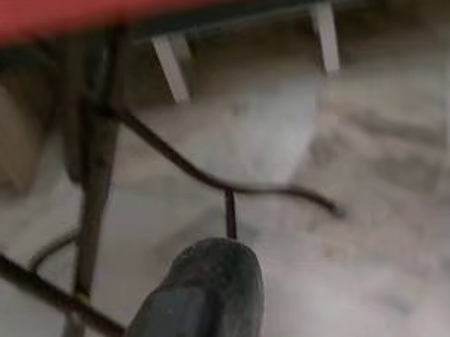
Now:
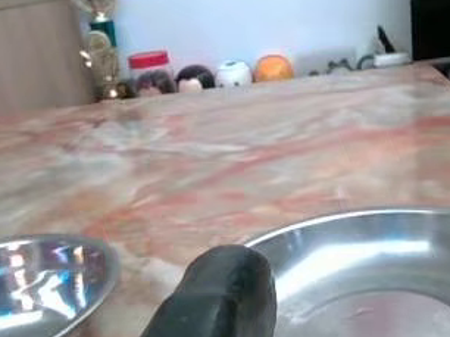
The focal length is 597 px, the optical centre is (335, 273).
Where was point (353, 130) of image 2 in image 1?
out of view
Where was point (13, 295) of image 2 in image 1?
out of view
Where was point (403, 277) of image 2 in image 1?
out of view
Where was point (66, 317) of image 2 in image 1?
out of view
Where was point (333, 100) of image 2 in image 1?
out of view
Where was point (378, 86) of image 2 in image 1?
out of view
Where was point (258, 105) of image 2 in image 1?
out of view
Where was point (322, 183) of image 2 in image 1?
out of view
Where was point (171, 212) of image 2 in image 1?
out of view
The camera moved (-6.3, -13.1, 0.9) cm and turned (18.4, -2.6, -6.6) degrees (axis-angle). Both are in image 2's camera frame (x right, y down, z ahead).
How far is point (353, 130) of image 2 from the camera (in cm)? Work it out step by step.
Same point in image 1: out of view, so can't triangulate
Depth ≈ 63.2 cm
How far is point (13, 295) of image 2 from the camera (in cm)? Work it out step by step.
Same point in image 1: out of view, so can't triangulate
Depth ≈ 30.7 cm
